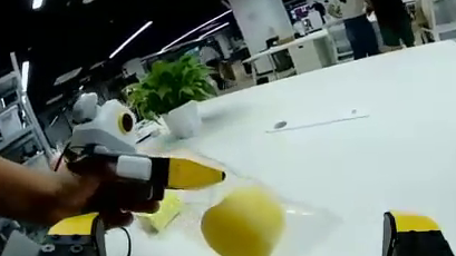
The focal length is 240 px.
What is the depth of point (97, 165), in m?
0.198
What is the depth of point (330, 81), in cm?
84.3
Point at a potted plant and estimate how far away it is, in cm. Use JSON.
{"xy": [168, 95], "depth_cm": 85.5}
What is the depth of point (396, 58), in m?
0.788
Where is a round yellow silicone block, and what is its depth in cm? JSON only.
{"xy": [243, 228], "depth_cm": 18.0}
